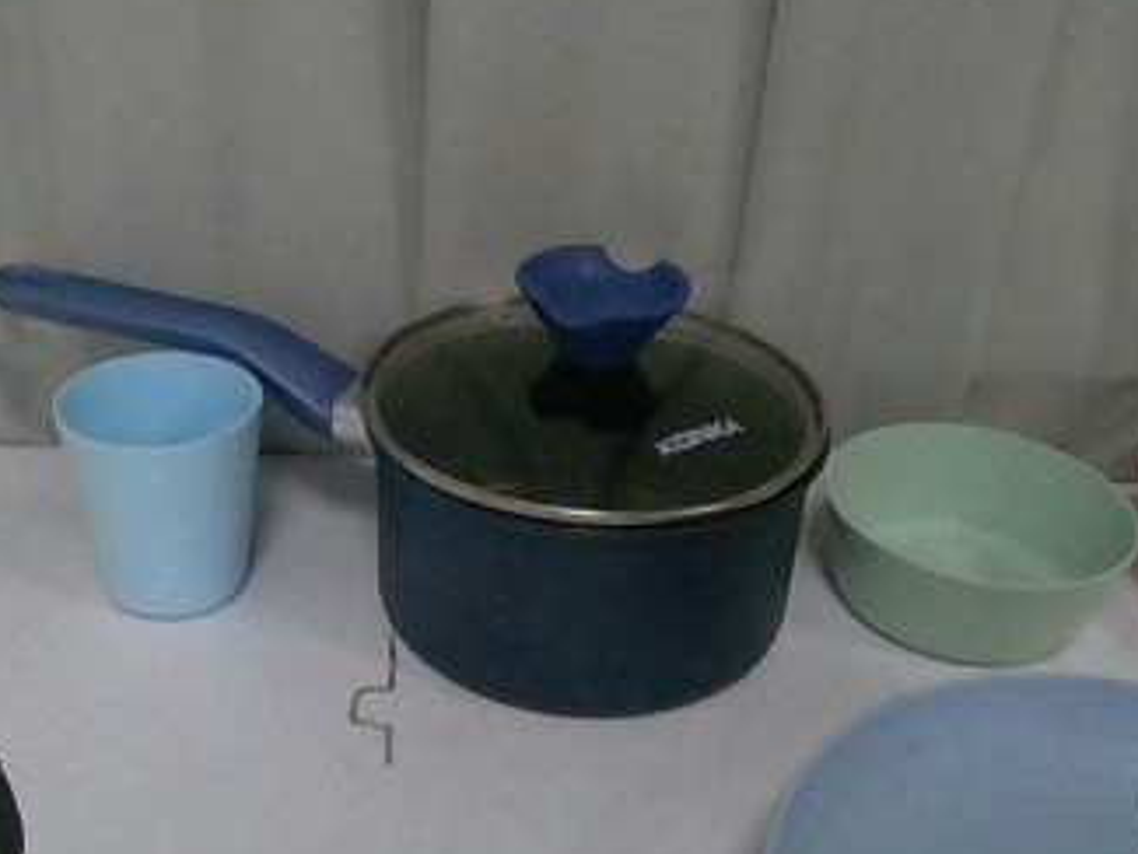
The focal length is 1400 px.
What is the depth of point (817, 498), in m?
0.607
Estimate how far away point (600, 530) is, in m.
0.444
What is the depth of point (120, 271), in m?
0.574
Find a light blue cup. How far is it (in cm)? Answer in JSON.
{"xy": [155, 509], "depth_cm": 50.3}
